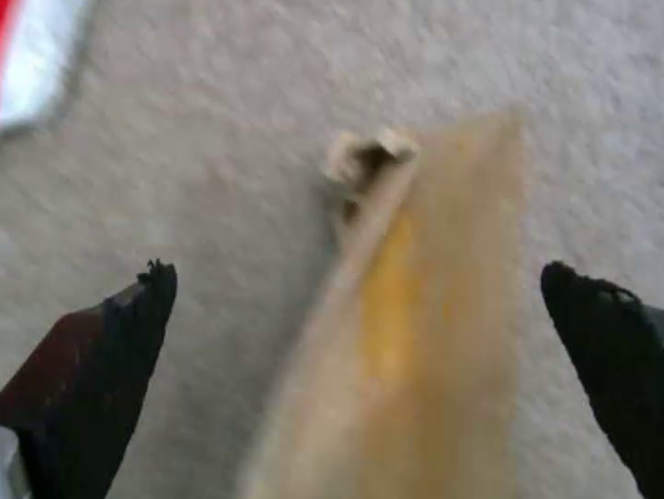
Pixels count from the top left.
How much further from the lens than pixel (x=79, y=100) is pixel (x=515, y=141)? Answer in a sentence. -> Depth difference is 5.2 cm.
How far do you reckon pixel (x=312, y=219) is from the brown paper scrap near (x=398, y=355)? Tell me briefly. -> Looks like 5.3 cm.
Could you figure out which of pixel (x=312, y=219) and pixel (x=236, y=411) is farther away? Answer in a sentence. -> Pixel (x=312, y=219) is further away.
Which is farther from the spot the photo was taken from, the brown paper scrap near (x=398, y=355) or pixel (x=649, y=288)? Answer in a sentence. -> Pixel (x=649, y=288) is the farther one.
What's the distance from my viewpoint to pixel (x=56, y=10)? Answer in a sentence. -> I'd say 18.0 cm.
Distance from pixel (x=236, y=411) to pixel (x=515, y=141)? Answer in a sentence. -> They're about 16.9 cm apart.
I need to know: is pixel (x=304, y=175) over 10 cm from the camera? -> Yep
